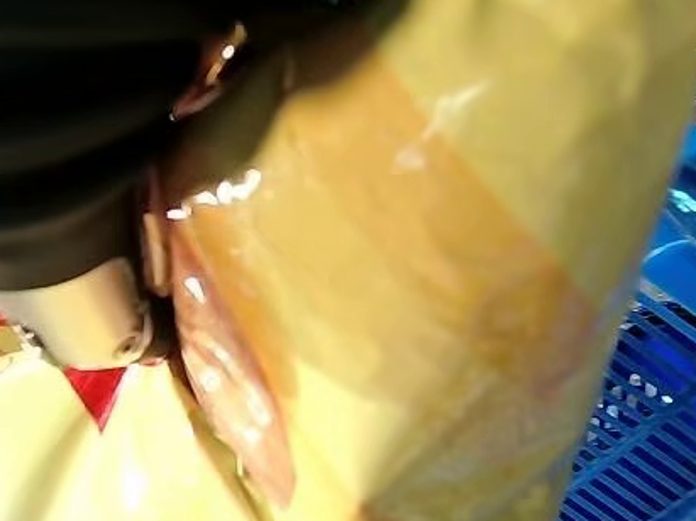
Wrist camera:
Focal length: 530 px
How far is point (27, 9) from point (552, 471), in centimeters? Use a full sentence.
The vector from point (27, 9) to point (552, 471) has a length of 10.0 centimeters.
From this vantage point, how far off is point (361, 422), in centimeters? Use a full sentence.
The depth of point (361, 422) is 8.0 centimeters.
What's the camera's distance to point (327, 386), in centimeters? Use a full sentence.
The distance between the lens and point (327, 386) is 8.1 centimeters.
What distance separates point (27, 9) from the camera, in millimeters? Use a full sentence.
The distance from the camera to point (27, 9) is 48 millimeters.
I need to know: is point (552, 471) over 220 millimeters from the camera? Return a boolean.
False
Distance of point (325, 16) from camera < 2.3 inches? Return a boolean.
False
